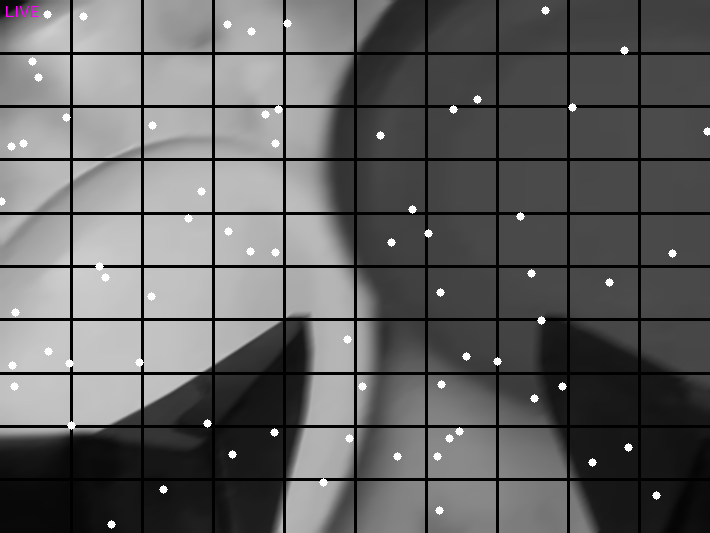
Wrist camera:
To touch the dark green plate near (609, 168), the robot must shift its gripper 3.4 inches to the right, 0.8 inches up and 4.6 inches forward.
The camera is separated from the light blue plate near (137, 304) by 10.8 inches.
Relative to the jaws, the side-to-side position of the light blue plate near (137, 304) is 5.7 inches to the left.
